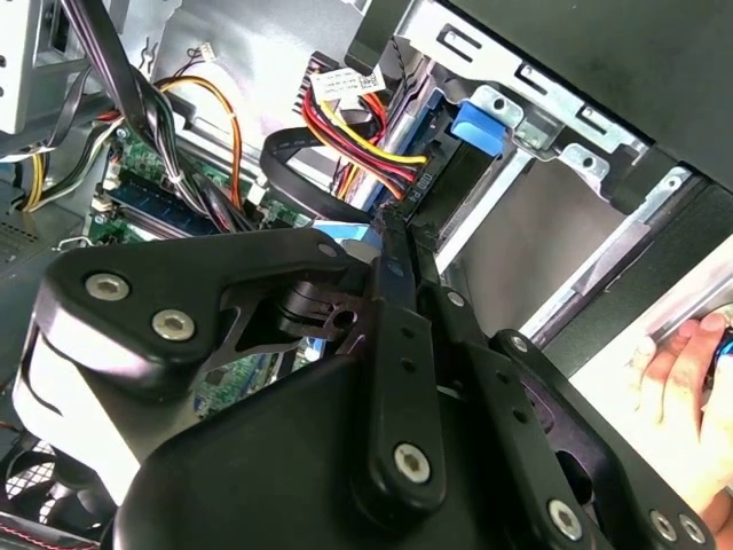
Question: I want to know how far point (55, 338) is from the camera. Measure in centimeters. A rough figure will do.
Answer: 7 centimeters from the camera.

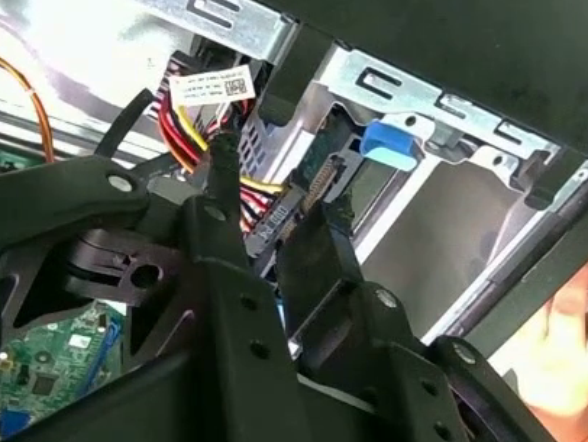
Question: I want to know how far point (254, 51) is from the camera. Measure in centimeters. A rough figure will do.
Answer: 14 centimeters from the camera.

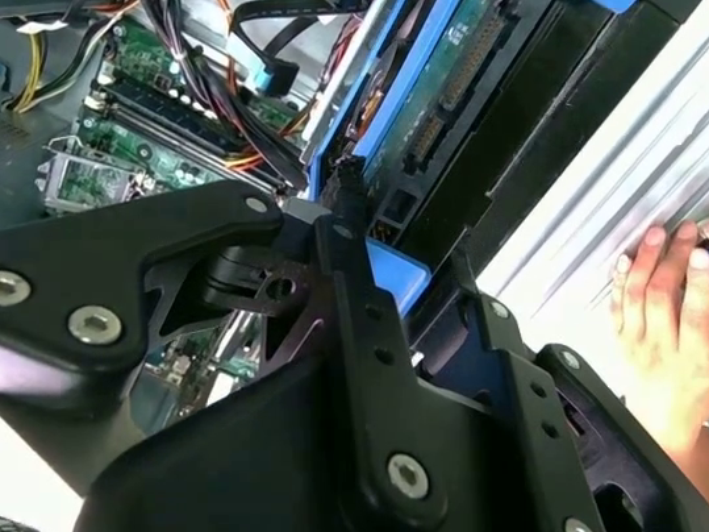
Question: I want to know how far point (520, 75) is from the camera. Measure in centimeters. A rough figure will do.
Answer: 12 centimeters from the camera.

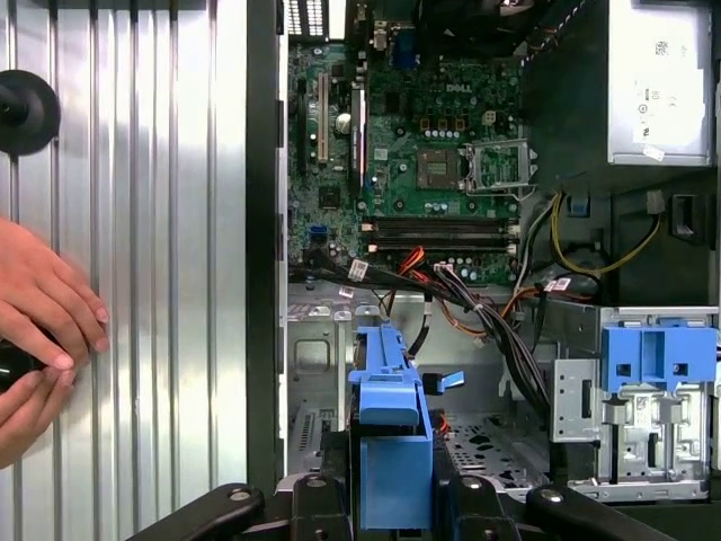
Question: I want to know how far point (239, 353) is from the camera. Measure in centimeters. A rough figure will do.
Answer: 47 centimeters from the camera.

